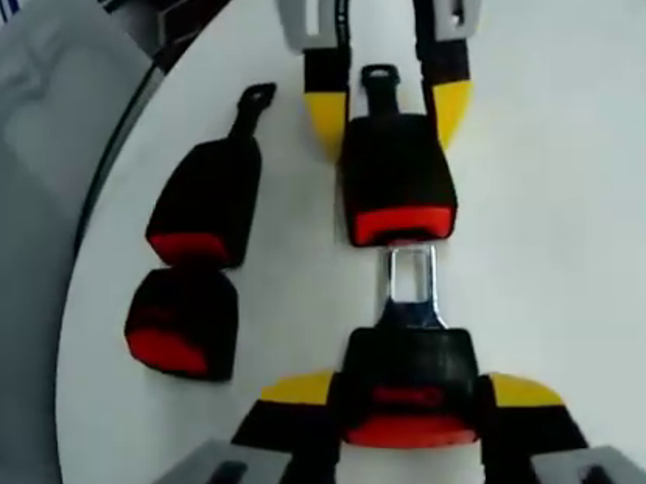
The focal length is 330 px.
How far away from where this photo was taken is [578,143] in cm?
17.3

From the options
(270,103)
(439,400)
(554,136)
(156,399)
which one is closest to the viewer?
(439,400)

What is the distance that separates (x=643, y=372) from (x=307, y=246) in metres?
0.192

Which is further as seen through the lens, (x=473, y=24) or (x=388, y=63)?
(x=388, y=63)

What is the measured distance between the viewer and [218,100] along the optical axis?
0.821 ft

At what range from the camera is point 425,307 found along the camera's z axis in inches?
5.38

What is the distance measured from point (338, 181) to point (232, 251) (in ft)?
0.238

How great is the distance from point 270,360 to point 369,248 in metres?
0.072

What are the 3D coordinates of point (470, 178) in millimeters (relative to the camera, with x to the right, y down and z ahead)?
(83, -37, 172)

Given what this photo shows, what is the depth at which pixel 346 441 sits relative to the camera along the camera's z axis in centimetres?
10.4

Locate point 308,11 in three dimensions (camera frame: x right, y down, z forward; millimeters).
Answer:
(-12, -104, 124)

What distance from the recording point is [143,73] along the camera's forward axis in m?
0.281

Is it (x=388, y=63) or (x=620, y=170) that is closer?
(x=620, y=170)

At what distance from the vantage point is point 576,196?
154mm

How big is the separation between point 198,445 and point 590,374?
189 mm

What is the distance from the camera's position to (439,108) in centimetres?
14.9

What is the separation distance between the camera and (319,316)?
14.9cm

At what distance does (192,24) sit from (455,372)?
5.947 feet

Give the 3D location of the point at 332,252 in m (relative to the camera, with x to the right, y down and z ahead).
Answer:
(0.005, 0.005, 0.164)

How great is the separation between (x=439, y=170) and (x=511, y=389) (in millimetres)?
100

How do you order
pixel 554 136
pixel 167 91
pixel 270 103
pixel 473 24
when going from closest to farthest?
1. pixel 473 24
2. pixel 554 136
3. pixel 270 103
4. pixel 167 91

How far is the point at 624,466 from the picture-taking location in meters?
0.035
